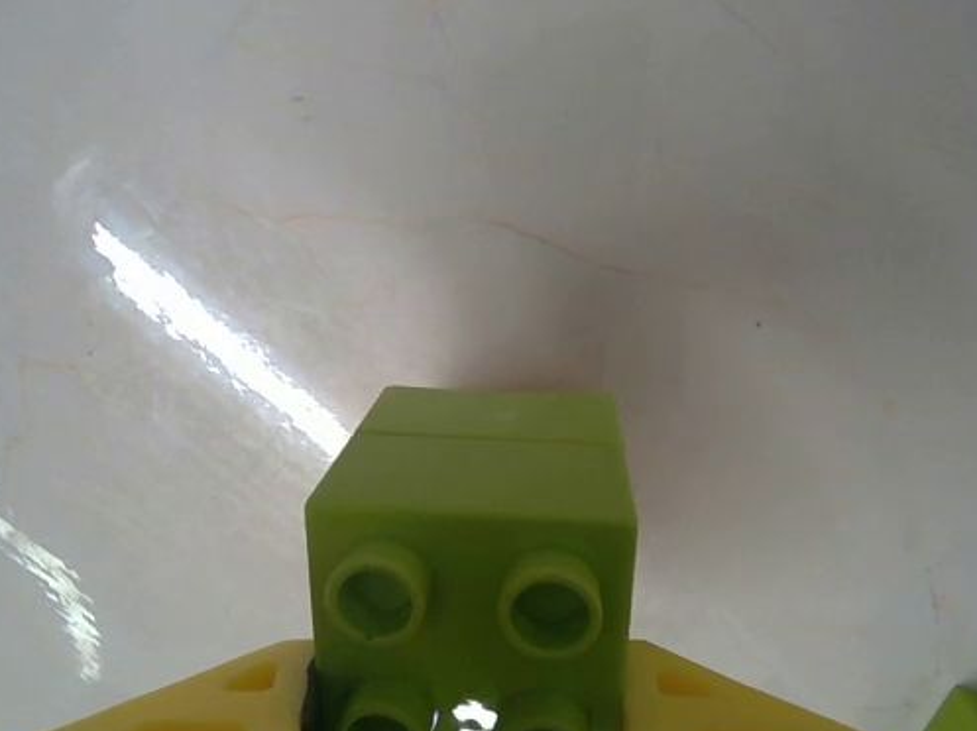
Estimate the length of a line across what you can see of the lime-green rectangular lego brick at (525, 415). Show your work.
Real span ≈ 3.4 cm
Edges: (371, 407), (619, 421)
Span in the image = √((619 - 371)² + (421 - 407)²) = 248 px
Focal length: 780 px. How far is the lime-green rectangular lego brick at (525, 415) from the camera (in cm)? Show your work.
Distance from the camera = focal length · real span / span in the image = 780 · 3.4 / 248 = 10.7 cm
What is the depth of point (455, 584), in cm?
7.9
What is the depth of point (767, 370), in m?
0.139
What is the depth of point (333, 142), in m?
0.133
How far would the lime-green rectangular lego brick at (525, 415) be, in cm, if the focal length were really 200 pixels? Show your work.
Distance from the camera = focal length · real span / span in the image = 200 · 3.4 / 248 = 2.7 cm
